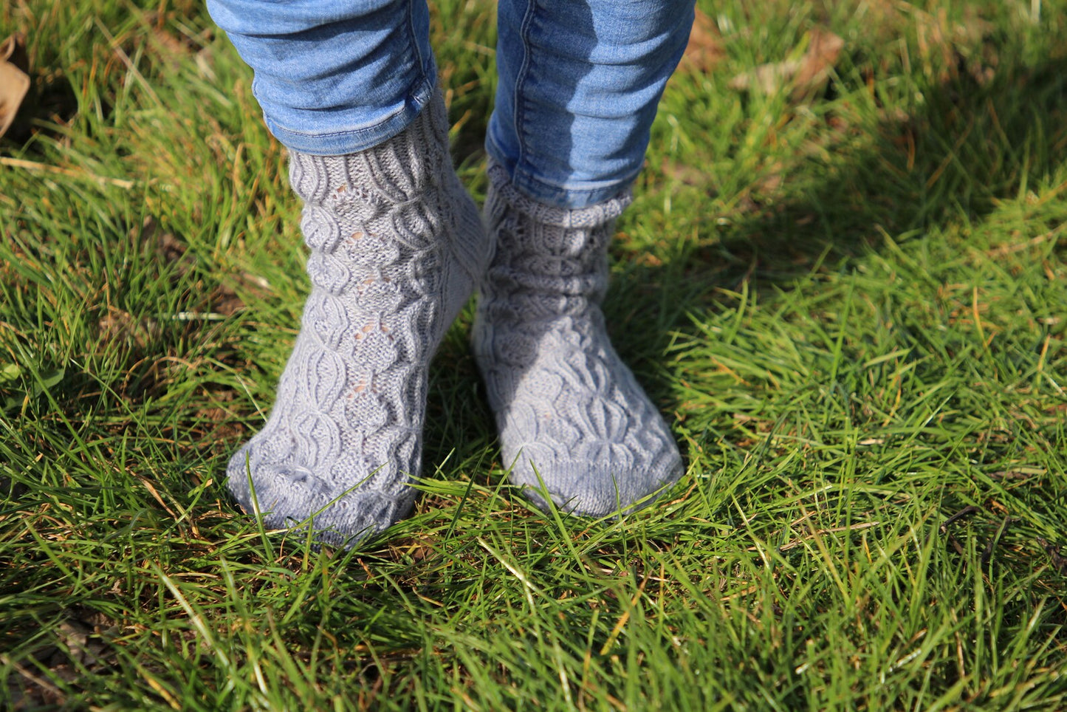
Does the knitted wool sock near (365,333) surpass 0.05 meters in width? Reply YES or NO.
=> YES
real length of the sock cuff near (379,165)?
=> 0.091 meters
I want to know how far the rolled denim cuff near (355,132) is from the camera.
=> 0.621 meters
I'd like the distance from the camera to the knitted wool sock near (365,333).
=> 0.727 meters
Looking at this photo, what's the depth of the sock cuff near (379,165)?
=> 0.647 meters
